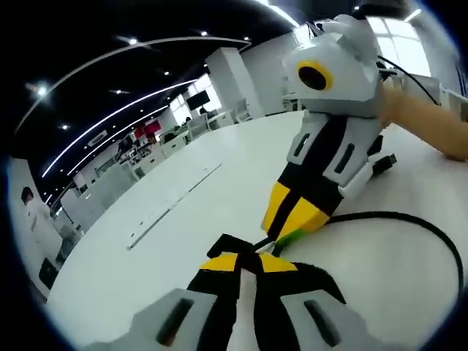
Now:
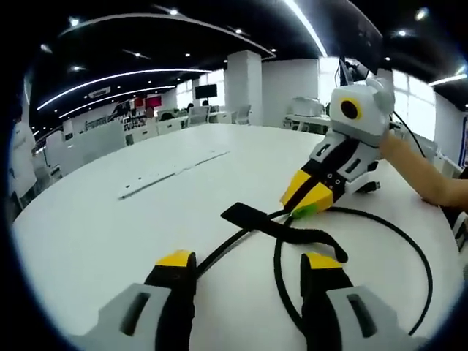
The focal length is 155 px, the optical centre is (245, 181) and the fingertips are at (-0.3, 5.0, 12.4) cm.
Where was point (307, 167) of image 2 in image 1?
[285, 175]
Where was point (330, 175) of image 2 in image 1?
[316, 182]
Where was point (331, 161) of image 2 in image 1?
[314, 159]
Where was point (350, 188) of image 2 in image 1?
[347, 193]
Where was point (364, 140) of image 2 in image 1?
[353, 113]
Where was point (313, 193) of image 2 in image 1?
[295, 214]
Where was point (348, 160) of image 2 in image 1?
[336, 152]
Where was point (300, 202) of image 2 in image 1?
[281, 229]
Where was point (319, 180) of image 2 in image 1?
[302, 192]
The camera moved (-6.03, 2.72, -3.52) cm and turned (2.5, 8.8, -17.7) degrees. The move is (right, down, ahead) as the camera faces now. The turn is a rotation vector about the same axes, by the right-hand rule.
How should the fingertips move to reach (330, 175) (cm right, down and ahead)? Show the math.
Match in image 1: (316, 182)
Lens distortion: too large to triangulate
Depth by eye ~ 15.2 cm
Right of the camera ~ 9.3 cm
Down from the camera ~ -0.6 cm
From the fingertips = (right, down, depth) - fingertips = (9.3, -0.6, 15.2) - (-0.3, 5.0, 12.4) = (9.6, -5.6, 2.8) cm
Is that point where the fingertips would close? no
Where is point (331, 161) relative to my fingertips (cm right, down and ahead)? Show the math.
Match in image 1: (314, 159)
Lens distortion: too large to triangulate
Depth by eye ~ 16.1 cm
Right of the camera ~ 10.1 cm
Down from the camera ~ -2.3 cm
From the fingertips = (right, down, depth) - fingertips = (10.1, -2.3, 16.1) - (-0.3, 5.0, 12.4) = (10.4, -7.3, 3.7) cm
Is that point where the fingertips would close? no
